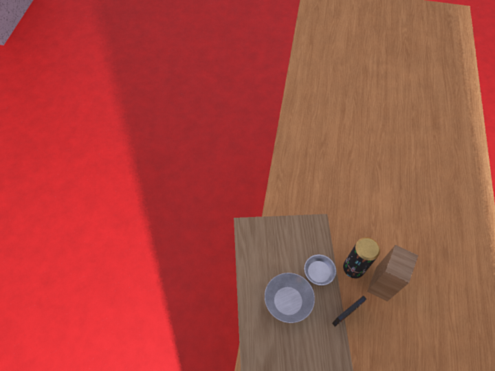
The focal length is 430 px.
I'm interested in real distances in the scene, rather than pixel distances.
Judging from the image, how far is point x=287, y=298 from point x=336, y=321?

Approximately 4.8 inches

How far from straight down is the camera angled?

Approximately 30°

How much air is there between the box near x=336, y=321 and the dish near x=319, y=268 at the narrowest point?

Approximately 2.8 inches

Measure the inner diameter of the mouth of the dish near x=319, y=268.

Approximately 2.8 inches

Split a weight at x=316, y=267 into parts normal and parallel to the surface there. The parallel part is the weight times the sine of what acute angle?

Approximately 0°

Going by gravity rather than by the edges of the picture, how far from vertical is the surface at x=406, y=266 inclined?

Approximately 90°

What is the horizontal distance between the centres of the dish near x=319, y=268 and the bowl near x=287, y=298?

Approximately 4.1 inches

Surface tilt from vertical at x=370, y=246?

Approximately 90°

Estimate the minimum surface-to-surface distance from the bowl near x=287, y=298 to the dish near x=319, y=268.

Approximately 0.7 inches

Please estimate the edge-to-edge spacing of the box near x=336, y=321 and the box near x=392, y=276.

Approximately 1.5 inches

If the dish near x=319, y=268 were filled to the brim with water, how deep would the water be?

Approximately 0.6 inches

